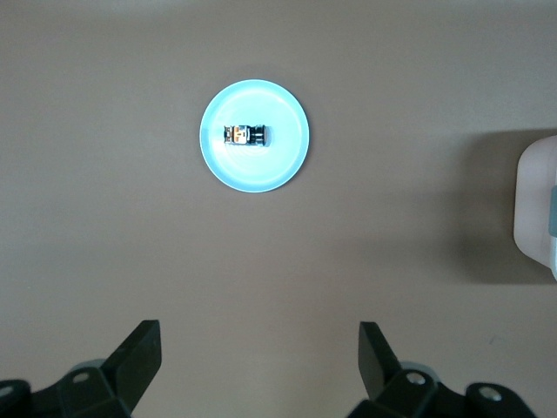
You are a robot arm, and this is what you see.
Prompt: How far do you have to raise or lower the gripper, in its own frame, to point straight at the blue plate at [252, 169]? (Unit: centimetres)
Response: 10.0 cm up

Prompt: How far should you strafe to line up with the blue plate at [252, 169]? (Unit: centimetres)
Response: 3.9 cm to the left

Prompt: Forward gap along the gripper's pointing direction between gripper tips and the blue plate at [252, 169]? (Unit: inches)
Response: about 16.9 in

